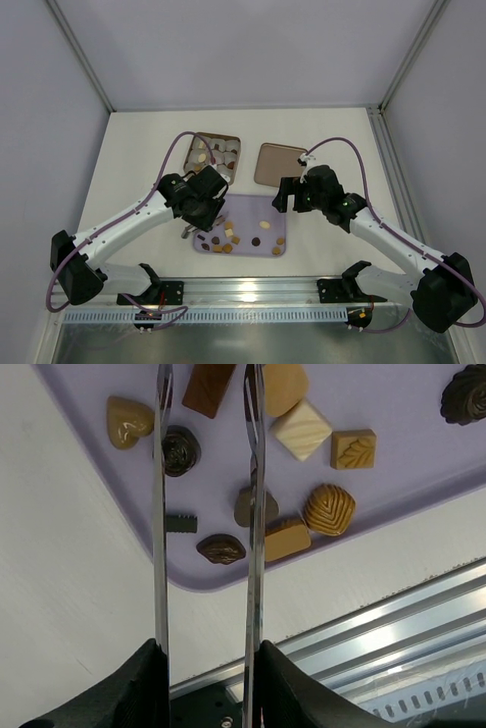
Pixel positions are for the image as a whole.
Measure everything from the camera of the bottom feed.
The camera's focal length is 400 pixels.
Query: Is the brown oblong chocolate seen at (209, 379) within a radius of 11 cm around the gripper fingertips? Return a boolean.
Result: false
